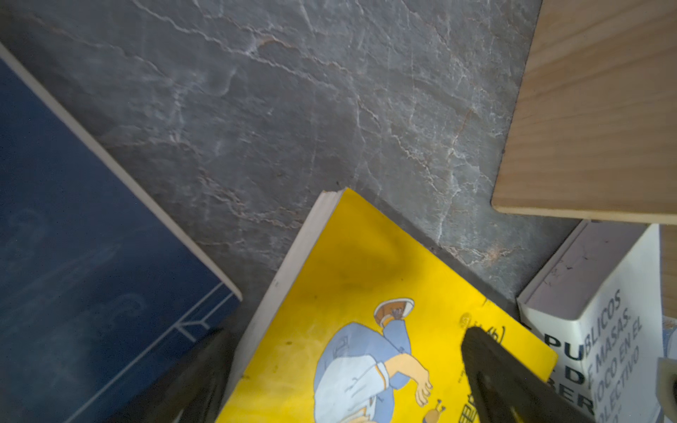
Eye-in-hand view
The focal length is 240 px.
(1) Which side of the navy book near (114, 293) is the thick white book near (589, 303) not on, left or right?
1. left
2. right
Solution: 1
(2) After rotating the picture a whole turn, is the thick white book near (589, 303) on the left or right of the yellow book near (353, 356)?
1. left
2. right
Solution: 2
(3) Suppose the yellow book near (353, 356) slid a tiny bit left within the picture. Would its on-screen distance from the navy book near (114, 293) grow?
1. yes
2. no
Solution: 2
(4) If a second camera were placed far out along the first camera's view direction, facing back at it, which object would it see as more distant, the yellow book near (353, 356) or the navy book near (114, 293)?
1. the navy book
2. the yellow book
Solution: 1
(5) Does reaching the navy book near (114, 293) with the camera take a longer move than reaching the yellow book near (353, 356)?
1. yes
2. no
Solution: 2
